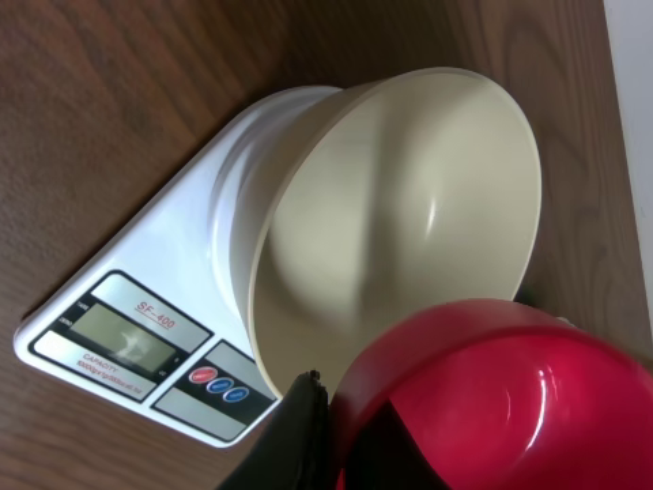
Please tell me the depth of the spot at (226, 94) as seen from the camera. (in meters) The depth is 0.228 meters.
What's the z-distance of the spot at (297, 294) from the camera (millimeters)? Depth: 244 millimeters.
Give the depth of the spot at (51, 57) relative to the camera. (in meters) About 0.185 meters.
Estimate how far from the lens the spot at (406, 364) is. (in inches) About 3.1 inches.
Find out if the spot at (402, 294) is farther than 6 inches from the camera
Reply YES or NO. YES
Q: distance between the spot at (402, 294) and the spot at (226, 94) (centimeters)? Estimated: 15.5 centimeters.
